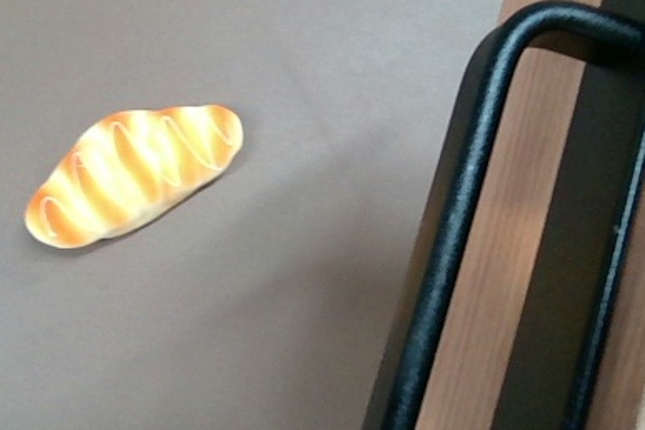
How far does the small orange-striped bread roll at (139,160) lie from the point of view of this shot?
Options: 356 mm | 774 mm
356 mm

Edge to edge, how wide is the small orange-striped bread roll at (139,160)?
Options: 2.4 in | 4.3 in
2.4 in

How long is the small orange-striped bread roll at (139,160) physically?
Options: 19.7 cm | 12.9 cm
12.9 cm

